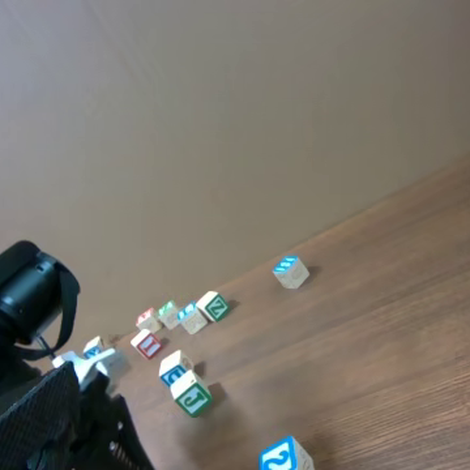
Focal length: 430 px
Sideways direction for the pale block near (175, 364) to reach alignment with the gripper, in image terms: right.
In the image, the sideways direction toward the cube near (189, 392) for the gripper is left.
